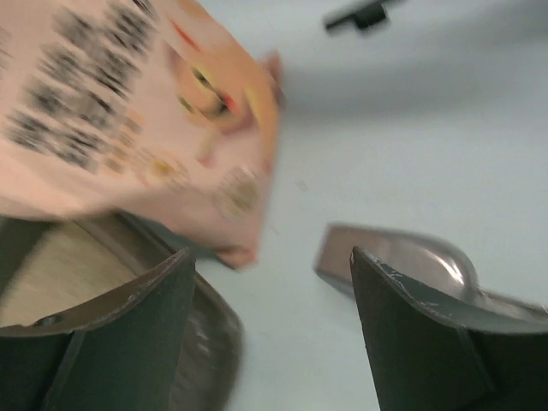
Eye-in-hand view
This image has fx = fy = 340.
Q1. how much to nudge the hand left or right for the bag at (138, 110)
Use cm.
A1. 10.2 centimetres left

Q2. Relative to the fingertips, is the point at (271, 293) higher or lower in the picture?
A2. lower

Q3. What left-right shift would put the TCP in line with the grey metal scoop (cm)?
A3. 12.5 centimetres right

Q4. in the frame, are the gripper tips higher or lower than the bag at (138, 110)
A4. lower

